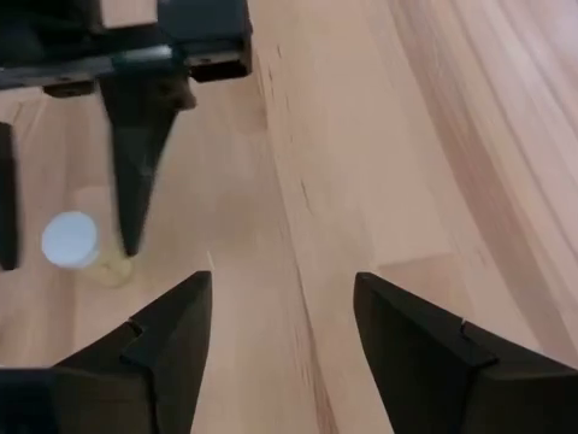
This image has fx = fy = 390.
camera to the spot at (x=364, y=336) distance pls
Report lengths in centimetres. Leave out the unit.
10.0
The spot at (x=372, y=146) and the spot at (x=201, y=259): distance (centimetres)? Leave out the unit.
13.6
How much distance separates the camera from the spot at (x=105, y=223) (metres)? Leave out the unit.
0.235
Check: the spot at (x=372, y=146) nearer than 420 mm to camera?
yes
